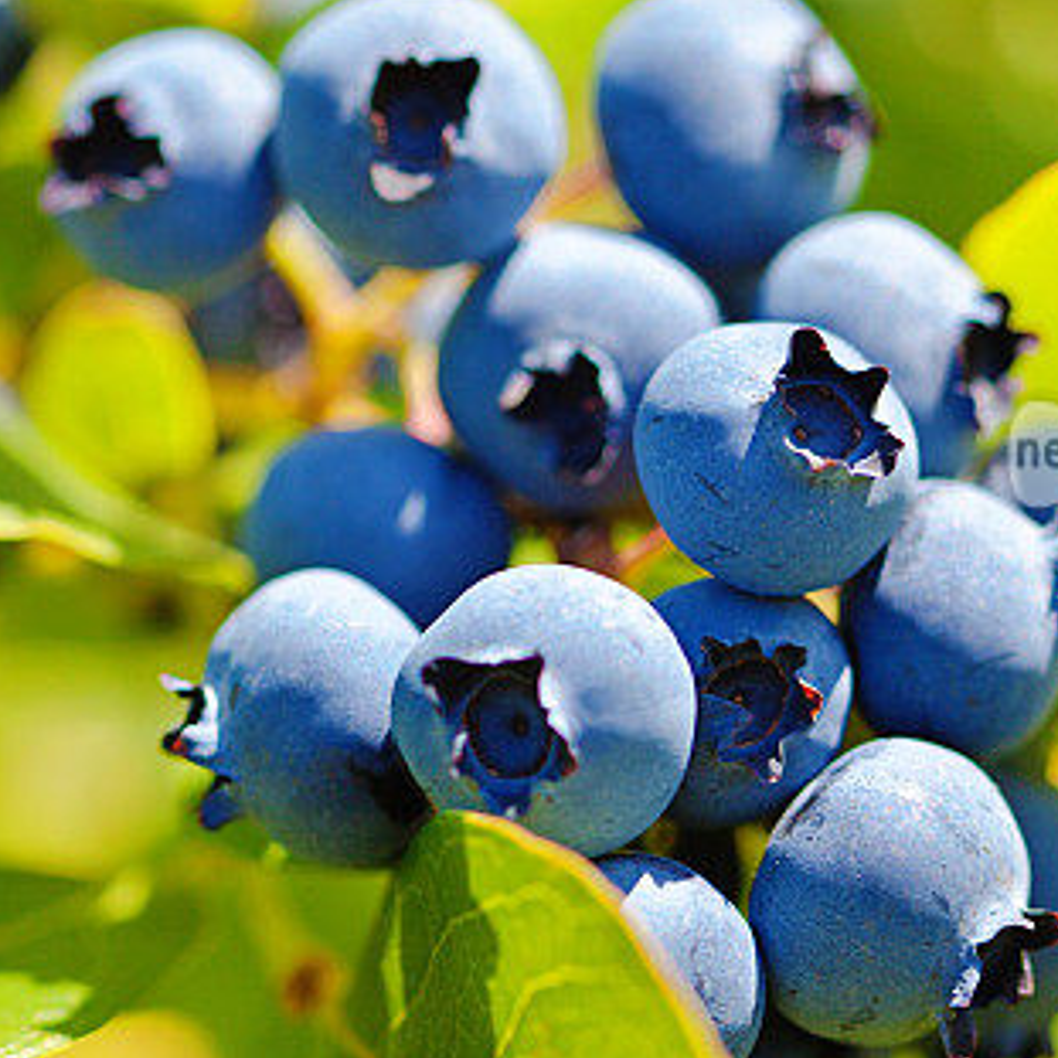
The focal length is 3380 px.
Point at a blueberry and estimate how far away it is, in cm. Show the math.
Pixel: (896, 899)
Endpoints: (886, 1042), (910, 739)
Size in the image = √((910 − 886)² + (1042 − 739)²) = 304 px
True size ≈ 1.5 cm
Depth = focal length × true size ÷ size in the image = 3380 × 1.5 ÷ 304 = 16.7 cm
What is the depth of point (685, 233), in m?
0.185
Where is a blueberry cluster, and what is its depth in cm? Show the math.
Pixel: (688, 423)
Endpoints: (301, 35), (1035, 1056)
Size in the image = √((1035 − 301)² + (1056 − 35)²) = 1257 px
True size ≈ 6.3 cm
Depth = focal length × true size ÷ size in the image = 3380 × 6.3 ÷ 1257 = 16.9 cm
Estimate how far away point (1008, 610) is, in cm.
16.8
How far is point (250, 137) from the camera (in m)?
0.189
